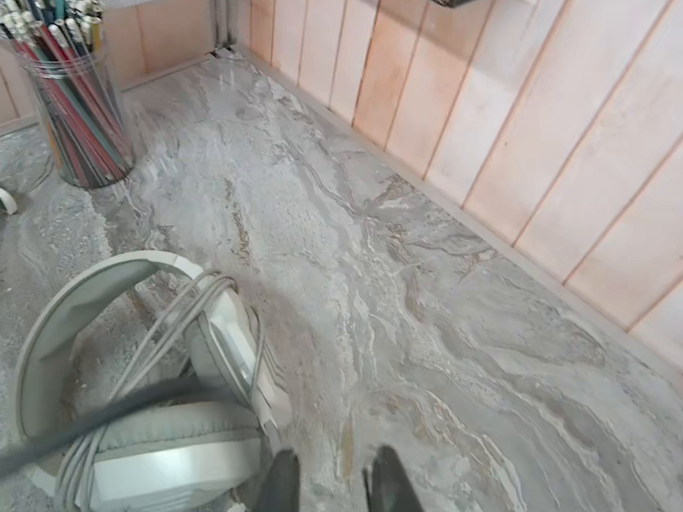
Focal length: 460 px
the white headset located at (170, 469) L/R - Left
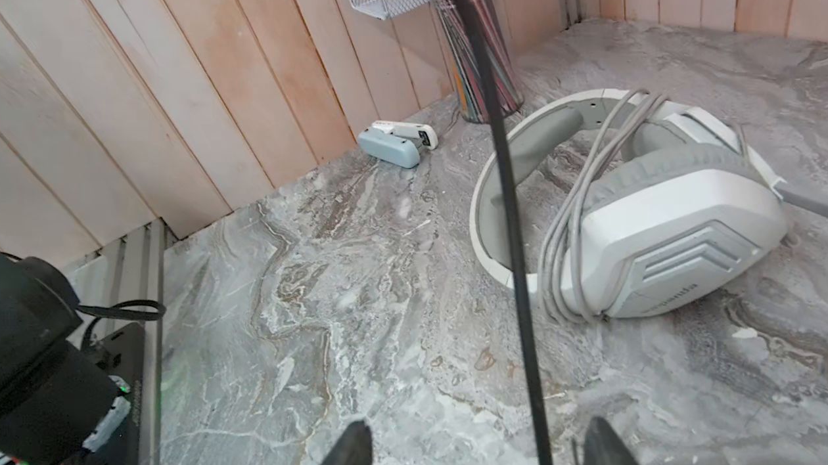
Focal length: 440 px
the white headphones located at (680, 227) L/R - Right
